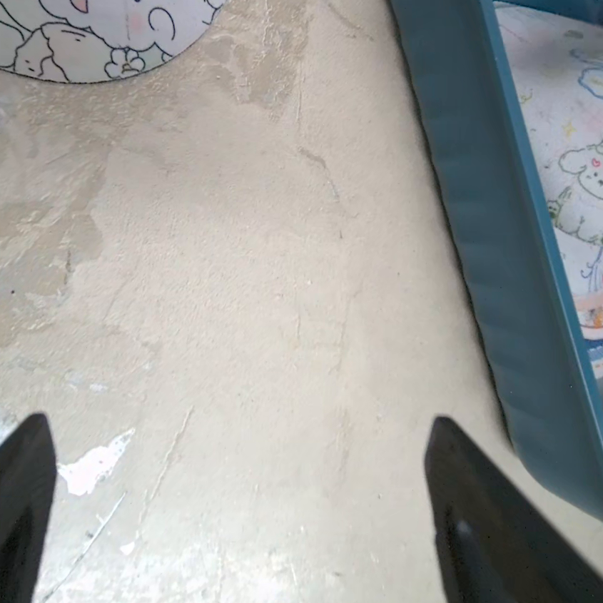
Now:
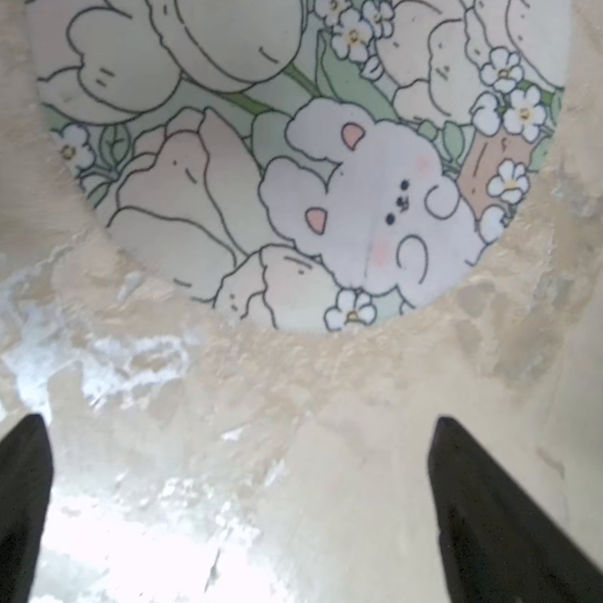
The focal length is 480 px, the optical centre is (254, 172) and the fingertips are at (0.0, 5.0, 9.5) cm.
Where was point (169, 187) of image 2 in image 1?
out of view
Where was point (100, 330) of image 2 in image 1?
out of view
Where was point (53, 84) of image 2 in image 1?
out of view
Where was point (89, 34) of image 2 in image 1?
out of view
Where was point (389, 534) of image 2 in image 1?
[204, 221]
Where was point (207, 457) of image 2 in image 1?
[40, 183]
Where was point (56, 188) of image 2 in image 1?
out of view
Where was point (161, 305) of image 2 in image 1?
out of view
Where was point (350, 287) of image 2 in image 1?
[119, 47]
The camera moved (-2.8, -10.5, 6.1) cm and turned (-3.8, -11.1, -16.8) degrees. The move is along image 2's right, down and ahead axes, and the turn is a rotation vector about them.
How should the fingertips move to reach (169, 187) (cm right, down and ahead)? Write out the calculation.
Same point in image 1: out of view, so can't triangulate
Estimated depth ≈ 13.1 cm
Right of the camera = (x - centre x) × depth / focal length = (169 - 254) × 13.1 / 480 = -2.3 cm
Down from the camera = (y - centre y) × depth / focal length = (187 - 172) × 13.1 / 480 = 0.4 cm
Offset = (right, down, depth) - fingertips = (-2.3, 0.4, 13.1) - (0.0, 5.0, 9.5) = (-2.3, -4.6, 3.6) cm
Is that point where the fingertips would close? no
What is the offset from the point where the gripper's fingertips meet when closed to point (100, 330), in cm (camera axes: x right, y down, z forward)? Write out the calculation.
Same point in image 1: out of view, so can't triangulate
Estimated depth ≈ 12.9 cm
Right of the camera ≈ -4.1 cm
Down from the camera ≈ 4.0 cm
Offset = (right, down, depth) - fingertips = (-4.1, 4.0, 12.9) - (0.0, 5.0, 9.5) = (-4.1, -1.0, 3.4) cm
Is that point where the fingertips would close? no
